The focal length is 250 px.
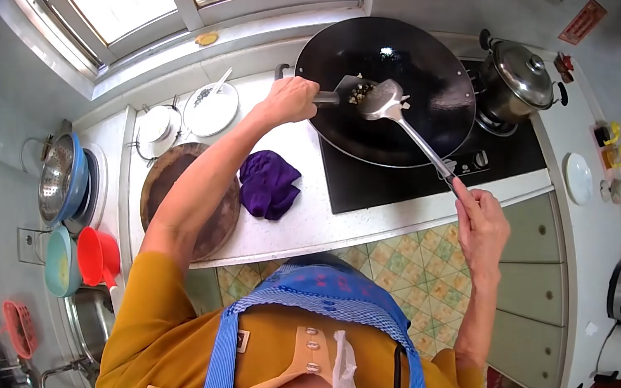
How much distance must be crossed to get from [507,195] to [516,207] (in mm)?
146

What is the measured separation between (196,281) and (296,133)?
82.7 cm

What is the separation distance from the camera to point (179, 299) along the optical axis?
232mm

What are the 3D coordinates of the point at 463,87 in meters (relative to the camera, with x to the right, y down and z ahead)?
(0.375, -0.266, 0.507)

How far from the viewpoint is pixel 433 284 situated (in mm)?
1262

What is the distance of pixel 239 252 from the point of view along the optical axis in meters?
0.628

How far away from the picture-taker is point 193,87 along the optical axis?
27.67 inches

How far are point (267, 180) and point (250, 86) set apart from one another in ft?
0.979

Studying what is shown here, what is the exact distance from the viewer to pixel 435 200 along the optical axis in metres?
0.618

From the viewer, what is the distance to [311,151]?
0.675 metres

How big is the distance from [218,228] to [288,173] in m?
0.227

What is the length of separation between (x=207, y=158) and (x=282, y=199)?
1.115 feet

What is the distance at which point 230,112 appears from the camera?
0.654 m

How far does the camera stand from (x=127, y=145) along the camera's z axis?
2.272 ft

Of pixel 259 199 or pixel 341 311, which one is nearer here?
pixel 341 311

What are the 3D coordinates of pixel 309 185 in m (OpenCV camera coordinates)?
(-0.003, -0.022, 0.646)

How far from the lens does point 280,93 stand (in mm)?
328

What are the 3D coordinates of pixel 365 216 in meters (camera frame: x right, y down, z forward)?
(0.136, 0.057, 0.623)

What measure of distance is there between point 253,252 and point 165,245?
0.370m

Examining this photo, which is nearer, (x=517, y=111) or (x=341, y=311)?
(x=341, y=311)
